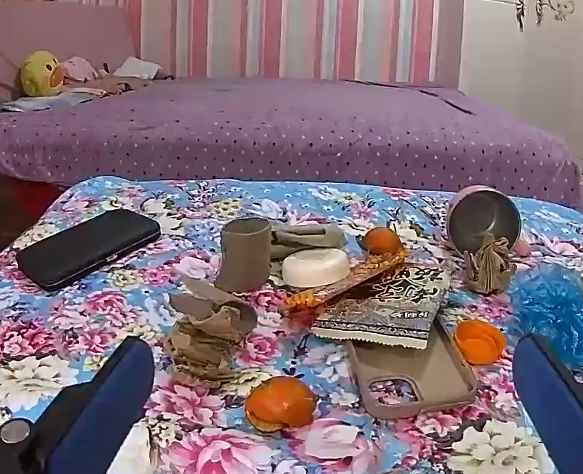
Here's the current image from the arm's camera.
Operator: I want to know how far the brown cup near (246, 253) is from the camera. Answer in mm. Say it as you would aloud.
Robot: Three hundred sixty-five millimetres.
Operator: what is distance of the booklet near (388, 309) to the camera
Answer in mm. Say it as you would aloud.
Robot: Three hundred eleven millimetres.
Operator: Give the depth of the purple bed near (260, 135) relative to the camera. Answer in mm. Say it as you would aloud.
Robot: One thousand one hundred twenty-six millimetres.
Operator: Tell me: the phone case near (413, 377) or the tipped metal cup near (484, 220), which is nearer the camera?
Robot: The phone case.
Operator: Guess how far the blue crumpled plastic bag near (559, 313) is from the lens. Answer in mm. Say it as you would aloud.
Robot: Two hundred seventy-seven millimetres.
